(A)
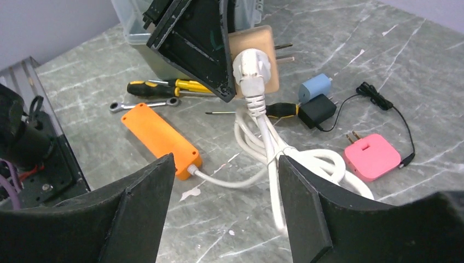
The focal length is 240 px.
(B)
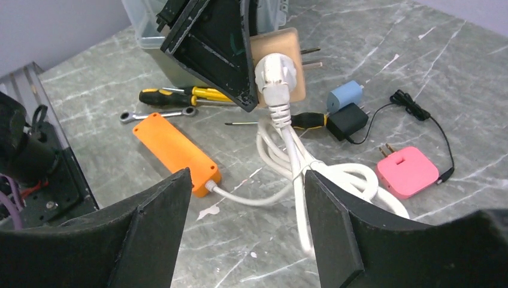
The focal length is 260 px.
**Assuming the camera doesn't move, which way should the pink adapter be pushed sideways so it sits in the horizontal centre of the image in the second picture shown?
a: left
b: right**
a

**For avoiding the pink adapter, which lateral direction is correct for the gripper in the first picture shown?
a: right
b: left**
b

